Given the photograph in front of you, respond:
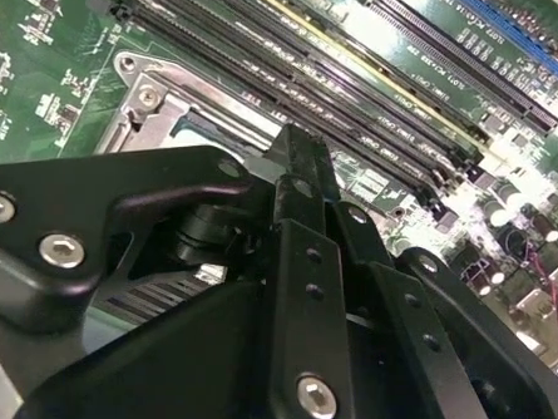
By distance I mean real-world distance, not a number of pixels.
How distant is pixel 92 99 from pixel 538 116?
6.67 inches

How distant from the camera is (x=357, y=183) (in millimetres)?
210

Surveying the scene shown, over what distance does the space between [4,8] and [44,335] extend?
0.481 ft

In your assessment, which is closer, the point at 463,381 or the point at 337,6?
the point at 463,381

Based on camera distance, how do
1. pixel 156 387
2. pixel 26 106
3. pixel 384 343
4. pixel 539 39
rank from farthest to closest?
pixel 26 106
pixel 539 39
pixel 384 343
pixel 156 387

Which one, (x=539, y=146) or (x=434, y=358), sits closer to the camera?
(x=434, y=358)

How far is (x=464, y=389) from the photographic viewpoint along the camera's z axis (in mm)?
79

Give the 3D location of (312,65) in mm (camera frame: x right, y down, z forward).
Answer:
(12, -53, 181)

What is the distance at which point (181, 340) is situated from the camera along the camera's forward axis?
7.1 centimetres

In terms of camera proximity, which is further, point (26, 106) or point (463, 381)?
point (26, 106)

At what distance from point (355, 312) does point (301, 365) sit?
0.04m

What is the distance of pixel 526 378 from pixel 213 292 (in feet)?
0.20

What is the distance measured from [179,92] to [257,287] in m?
0.12

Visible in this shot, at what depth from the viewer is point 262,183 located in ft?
0.40

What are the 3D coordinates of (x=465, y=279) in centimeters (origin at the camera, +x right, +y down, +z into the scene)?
(8.4, 3.1, 22.7)

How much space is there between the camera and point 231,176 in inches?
4.32

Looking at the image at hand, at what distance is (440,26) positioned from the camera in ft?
0.58

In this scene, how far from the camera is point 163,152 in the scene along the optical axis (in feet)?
0.34

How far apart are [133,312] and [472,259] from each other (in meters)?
0.16

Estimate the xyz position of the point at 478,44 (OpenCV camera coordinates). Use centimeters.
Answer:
(7.4, -6.1, 18.3)

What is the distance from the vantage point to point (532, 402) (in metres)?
0.09

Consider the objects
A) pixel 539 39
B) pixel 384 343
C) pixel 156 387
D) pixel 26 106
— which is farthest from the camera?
pixel 26 106

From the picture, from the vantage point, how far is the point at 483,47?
0.600 feet
